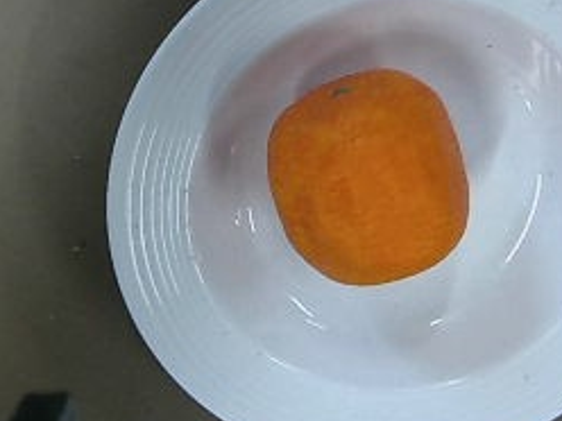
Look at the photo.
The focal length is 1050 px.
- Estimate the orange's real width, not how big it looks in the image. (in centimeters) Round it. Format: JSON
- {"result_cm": 7}
